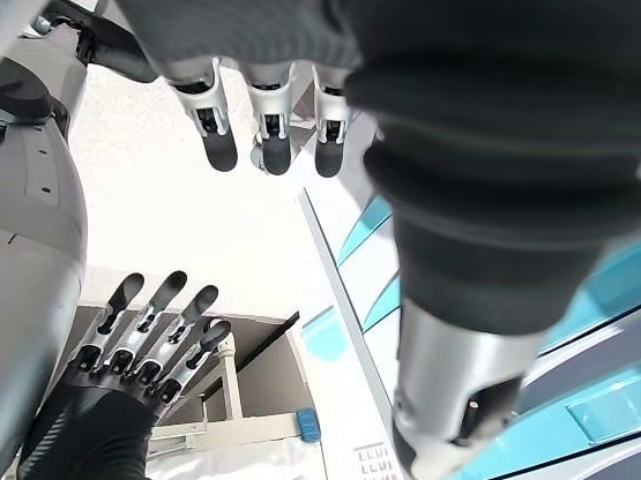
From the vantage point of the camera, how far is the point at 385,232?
497 millimetres

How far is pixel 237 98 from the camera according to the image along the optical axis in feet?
2.58

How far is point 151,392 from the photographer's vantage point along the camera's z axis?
19.2 cm

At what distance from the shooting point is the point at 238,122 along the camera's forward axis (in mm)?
823

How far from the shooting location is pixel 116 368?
181mm

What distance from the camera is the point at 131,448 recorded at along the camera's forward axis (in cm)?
17.3

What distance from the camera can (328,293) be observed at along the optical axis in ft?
2.12
